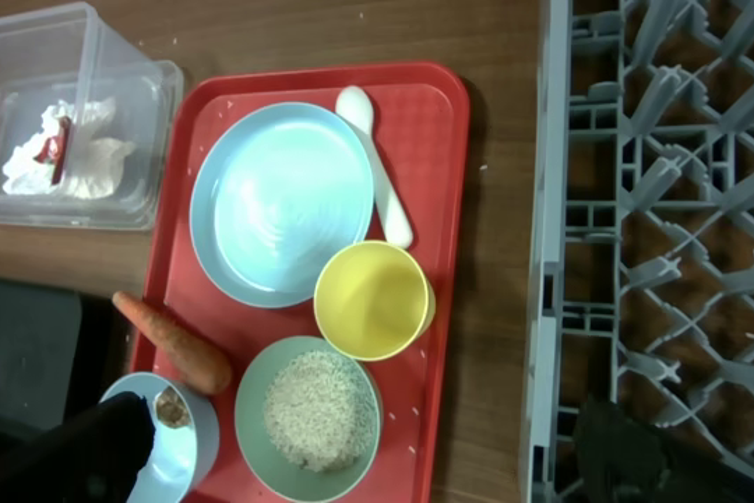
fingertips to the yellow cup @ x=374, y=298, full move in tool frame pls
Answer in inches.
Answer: right 0.4 / down 4.5 / forward 9.5
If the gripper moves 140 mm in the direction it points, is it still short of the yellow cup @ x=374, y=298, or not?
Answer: yep
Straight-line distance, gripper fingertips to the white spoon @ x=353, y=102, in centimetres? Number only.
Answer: 34.4
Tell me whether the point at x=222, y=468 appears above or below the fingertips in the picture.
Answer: below
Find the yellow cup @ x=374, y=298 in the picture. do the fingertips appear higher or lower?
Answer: lower
